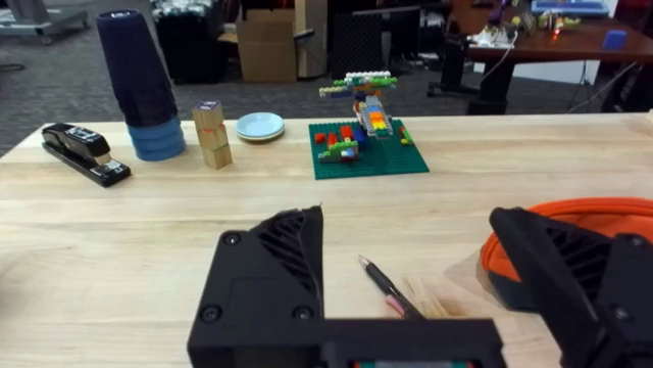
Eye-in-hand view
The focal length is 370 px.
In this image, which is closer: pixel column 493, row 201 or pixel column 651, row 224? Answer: Pixel column 651, row 224
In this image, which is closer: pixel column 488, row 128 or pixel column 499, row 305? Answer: Pixel column 499, row 305
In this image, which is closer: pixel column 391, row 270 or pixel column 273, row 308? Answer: Pixel column 273, row 308
